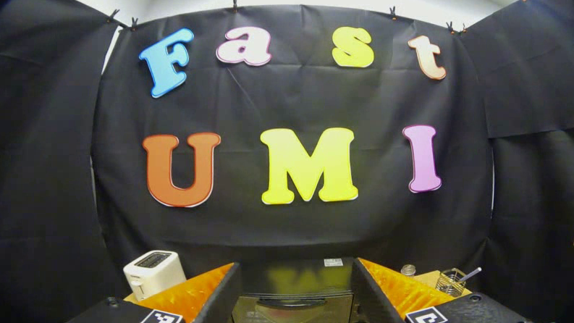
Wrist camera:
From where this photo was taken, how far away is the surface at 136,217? 704 millimeters.
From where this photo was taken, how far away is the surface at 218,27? 820 millimeters.
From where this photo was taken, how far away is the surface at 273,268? 516 millimeters.
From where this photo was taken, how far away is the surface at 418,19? 840 millimeters.
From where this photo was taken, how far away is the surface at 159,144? 760 millimeters.
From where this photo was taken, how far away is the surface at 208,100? 800 millimeters.
